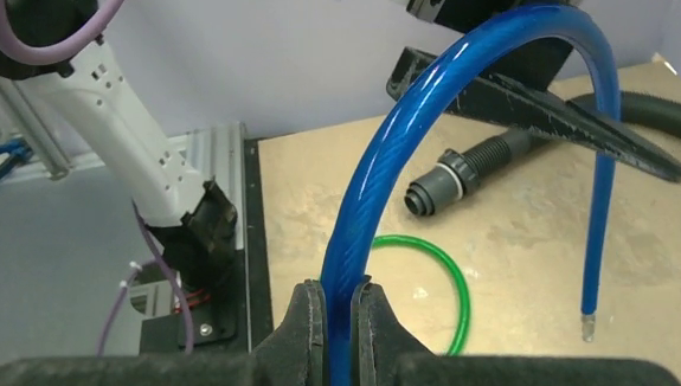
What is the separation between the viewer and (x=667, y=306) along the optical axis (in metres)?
0.573

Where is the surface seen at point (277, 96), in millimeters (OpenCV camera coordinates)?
(-103, -158, 842)

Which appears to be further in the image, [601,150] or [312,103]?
[312,103]

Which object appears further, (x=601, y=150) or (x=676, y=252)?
(x=676, y=252)

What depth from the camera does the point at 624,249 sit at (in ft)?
2.060

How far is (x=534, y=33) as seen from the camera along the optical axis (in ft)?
0.515

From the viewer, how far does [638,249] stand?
24.62 inches

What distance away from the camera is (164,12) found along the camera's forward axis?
71.3 centimetres

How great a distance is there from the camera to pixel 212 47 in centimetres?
76.2

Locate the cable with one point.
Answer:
(396, 135)

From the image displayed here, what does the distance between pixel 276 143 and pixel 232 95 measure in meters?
0.105

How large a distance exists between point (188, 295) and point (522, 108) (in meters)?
0.538

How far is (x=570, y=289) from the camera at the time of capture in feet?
1.980

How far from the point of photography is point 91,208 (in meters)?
0.779

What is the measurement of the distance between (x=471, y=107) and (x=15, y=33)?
1.108ft

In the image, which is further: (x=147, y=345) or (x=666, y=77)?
(x=666, y=77)

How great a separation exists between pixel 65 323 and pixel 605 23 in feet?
3.015

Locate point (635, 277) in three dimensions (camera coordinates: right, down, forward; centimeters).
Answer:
(34.9, 10.0, 60.2)
